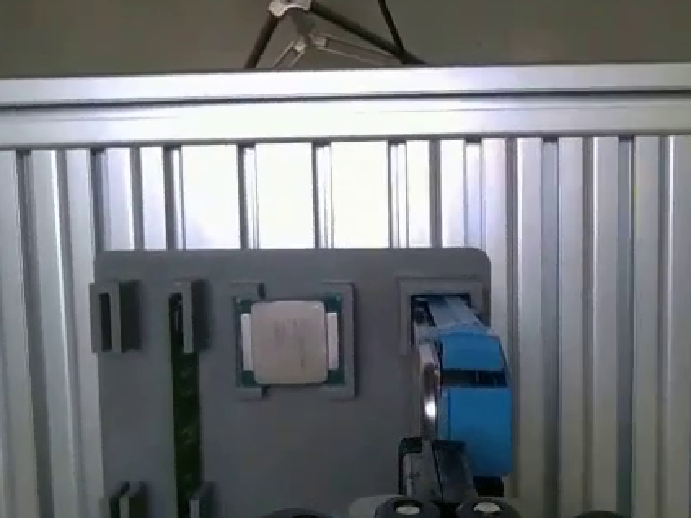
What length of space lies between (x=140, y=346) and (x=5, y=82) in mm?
155

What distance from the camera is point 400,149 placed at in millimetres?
334

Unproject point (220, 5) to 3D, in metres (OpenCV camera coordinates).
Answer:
(-0.213, -0.435, 1.113)

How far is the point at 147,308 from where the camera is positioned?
334mm

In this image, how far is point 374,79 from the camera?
329mm

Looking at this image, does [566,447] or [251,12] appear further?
[251,12]

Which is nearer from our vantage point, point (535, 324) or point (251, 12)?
point (535, 324)

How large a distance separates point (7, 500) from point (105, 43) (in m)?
0.954

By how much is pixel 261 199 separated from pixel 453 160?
103 mm

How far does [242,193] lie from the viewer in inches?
13.40

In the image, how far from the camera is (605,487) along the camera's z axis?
333 millimetres

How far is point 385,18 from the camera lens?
1059mm

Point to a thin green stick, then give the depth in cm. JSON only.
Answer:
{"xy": [186, 412], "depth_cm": 32.3}

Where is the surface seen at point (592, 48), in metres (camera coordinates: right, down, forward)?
(0.418, -0.357, 1.056)

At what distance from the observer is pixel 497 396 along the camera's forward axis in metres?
0.178

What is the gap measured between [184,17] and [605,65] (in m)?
0.955

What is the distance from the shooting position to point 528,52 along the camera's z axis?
1063mm
